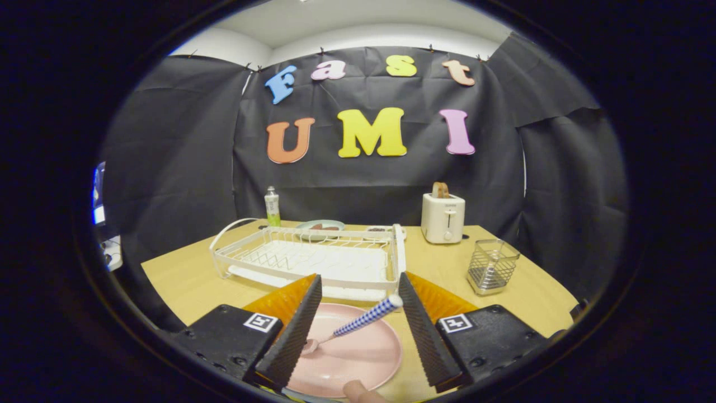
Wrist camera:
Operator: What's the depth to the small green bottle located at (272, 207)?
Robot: 0.644 m
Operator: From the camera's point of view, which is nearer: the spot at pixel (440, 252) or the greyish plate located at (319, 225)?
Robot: the spot at pixel (440, 252)
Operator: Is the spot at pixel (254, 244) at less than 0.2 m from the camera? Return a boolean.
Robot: false
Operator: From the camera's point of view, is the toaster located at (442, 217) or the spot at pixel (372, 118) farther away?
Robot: the spot at pixel (372, 118)
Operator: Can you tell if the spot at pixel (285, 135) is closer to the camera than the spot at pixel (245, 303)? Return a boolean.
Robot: false
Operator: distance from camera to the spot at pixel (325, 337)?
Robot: 0.179 m
